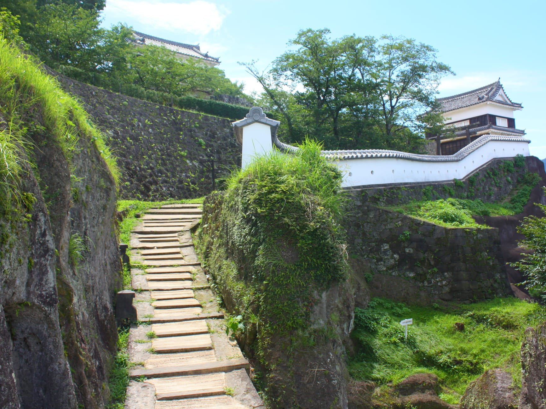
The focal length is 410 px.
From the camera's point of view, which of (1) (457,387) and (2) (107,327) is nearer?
(2) (107,327)

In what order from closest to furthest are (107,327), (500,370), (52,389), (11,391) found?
1. (11,391)
2. (52,389)
3. (107,327)
4. (500,370)

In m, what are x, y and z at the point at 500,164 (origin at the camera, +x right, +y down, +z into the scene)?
(9.96, -1.77, 17.90)

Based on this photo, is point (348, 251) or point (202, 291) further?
point (348, 251)

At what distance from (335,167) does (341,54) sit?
11790mm

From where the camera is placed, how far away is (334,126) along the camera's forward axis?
1753 centimetres

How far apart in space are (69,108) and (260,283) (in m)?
3.25

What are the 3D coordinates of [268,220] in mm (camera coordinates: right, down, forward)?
(-57, 229, 5817)

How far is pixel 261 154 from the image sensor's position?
25.3ft

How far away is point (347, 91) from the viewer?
17.5 meters

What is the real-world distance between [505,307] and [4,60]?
1035 cm

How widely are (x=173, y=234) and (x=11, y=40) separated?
4.81 m

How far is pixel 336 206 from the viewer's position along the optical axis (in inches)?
253

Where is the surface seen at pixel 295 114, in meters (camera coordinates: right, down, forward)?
(0.97, -3.98, 18.11)

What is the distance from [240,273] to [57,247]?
10.0 ft

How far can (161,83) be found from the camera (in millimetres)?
19466

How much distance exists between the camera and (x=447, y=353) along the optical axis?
8.03m

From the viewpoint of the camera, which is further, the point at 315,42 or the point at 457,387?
the point at 315,42

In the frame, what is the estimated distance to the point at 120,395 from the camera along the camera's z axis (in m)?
4.31

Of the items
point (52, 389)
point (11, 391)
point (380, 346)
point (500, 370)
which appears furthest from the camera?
point (380, 346)

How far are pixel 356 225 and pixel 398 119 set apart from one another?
10.3m

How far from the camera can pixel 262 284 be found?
18.1 ft

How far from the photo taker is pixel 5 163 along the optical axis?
278cm
